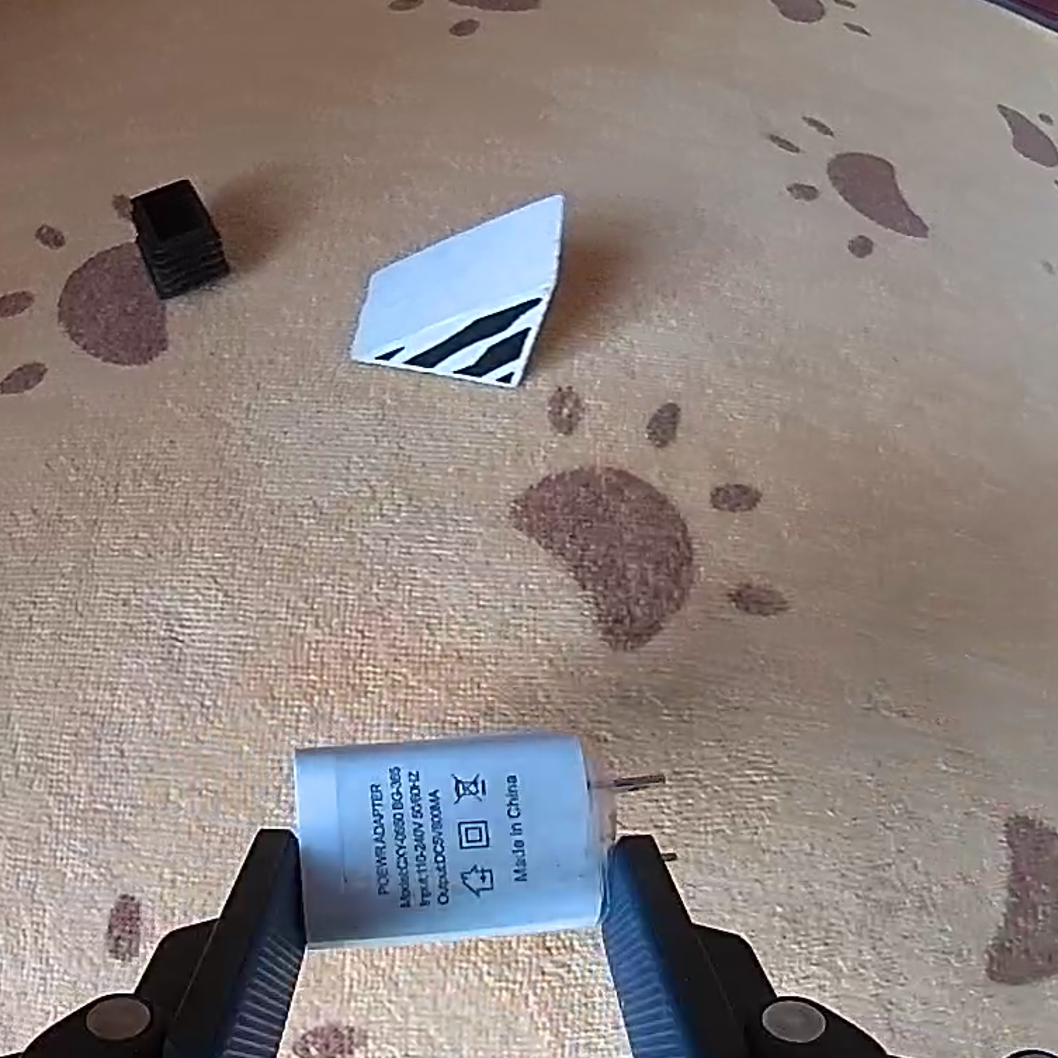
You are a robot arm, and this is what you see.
A list sorted from nearest to farthest from the camera puts the black ribbed cap at <179, 236> before the white power adapter. Is that order correct or wrong?
wrong

To find the black ribbed cap at <179, 236> in a copy of this photo rotated 180 degrees, should you look on the right or left?
right

To make the white power adapter bump the black ribbed cap at <179, 236> by a sideways shove, should the shove go leftward or rightward, as the camera sees it?
leftward

Suppose the white power adapter and the black ribbed cap at <179, 236> were shifted, keeping their distances from the camera, so it looked straight through both. Which would be at the back, the white power adapter or the black ribbed cap at <179, 236>?
the black ribbed cap

